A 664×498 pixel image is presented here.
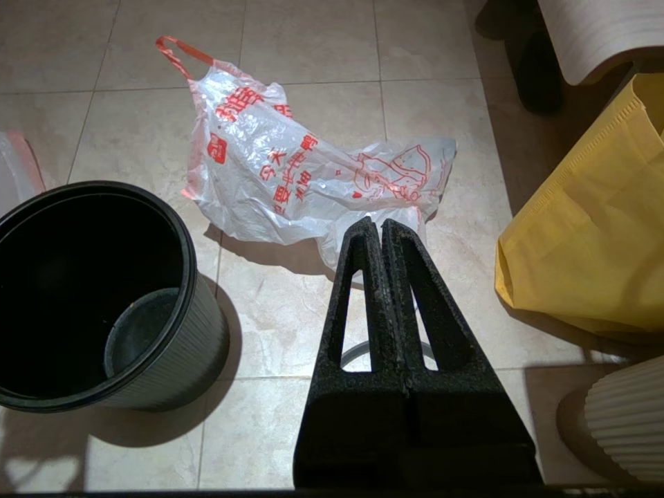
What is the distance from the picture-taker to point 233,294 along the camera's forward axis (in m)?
0.736

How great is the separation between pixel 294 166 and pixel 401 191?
18.2 centimetres

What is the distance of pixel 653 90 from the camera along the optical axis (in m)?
0.471

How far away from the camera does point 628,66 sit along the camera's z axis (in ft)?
1.587

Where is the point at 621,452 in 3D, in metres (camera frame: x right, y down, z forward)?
(0.340, 0.239, 0.504)

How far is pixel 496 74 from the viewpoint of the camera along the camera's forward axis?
0.903 metres

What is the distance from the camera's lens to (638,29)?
42.8 centimetres

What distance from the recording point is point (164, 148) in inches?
33.47

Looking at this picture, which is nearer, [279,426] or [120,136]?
[279,426]

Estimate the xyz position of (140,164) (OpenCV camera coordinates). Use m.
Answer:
(-0.359, -0.156, 0.837)

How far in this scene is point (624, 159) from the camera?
1.497ft

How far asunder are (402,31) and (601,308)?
0.704 metres

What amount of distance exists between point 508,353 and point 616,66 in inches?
16.41

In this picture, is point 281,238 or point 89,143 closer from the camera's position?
point 281,238

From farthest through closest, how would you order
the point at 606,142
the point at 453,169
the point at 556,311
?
the point at 453,169, the point at 556,311, the point at 606,142

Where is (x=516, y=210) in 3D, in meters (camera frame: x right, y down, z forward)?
(0.325, -0.067, 0.775)

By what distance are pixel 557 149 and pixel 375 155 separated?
36.2 centimetres

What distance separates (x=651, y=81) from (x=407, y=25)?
0.615m

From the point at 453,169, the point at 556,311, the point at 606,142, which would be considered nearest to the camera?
the point at 606,142

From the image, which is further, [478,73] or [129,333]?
[478,73]

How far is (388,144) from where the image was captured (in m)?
0.830

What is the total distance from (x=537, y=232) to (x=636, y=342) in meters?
0.263

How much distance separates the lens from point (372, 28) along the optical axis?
3.164ft
